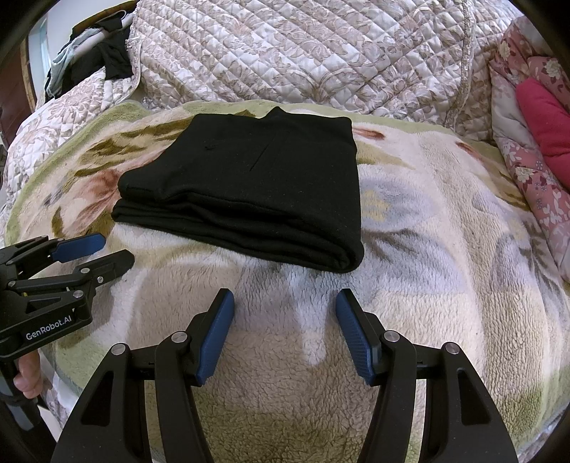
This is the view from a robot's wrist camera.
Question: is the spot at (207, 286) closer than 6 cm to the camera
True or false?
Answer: False.

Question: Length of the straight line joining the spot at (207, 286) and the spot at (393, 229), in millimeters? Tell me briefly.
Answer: Taking depth into account, the spot at (207, 286) and the spot at (393, 229) are 134 mm apart.

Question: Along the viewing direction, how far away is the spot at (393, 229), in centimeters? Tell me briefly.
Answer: Looking through the camera, the spot at (393, 229) is about 14.9 cm away.

